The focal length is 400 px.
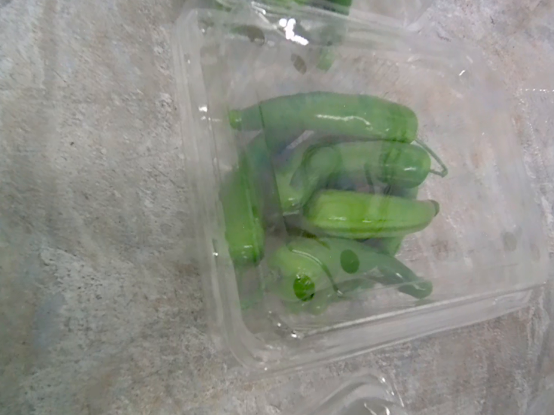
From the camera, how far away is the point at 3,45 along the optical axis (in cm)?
17.6

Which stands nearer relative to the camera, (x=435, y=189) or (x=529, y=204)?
(x=435, y=189)

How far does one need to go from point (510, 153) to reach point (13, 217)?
1.136 ft

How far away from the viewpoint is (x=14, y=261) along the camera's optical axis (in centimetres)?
15.3

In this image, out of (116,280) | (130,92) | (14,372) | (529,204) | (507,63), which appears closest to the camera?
(14,372)

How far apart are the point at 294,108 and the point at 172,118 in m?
0.061

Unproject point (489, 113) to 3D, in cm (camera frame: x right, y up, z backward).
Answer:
(17.3, 7.0, -33.6)

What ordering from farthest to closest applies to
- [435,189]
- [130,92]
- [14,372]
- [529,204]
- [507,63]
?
1. [507,63]
2. [529,204]
3. [435,189]
4. [130,92]
5. [14,372]

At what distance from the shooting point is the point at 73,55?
0.189 meters

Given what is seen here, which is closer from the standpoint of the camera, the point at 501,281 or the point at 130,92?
the point at 130,92

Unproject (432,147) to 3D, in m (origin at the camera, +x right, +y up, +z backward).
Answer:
(0.110, 0.038, -0.290)

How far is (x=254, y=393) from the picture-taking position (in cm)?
17.9

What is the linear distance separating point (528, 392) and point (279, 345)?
7.58 inches

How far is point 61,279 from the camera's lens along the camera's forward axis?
15.8cm

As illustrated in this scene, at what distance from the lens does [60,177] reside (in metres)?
0.170

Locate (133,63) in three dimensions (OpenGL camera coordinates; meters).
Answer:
(-0.070, 0.065, -0.202)

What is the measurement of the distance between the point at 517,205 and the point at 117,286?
0.301 metres

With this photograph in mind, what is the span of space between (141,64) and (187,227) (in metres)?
0.080

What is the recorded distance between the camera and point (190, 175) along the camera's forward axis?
0.198 m

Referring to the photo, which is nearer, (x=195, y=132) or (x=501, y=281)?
(x=195, y=132)

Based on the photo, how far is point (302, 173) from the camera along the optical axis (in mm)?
175

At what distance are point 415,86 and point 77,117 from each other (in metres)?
0.226

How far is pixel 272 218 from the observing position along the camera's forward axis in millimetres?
159
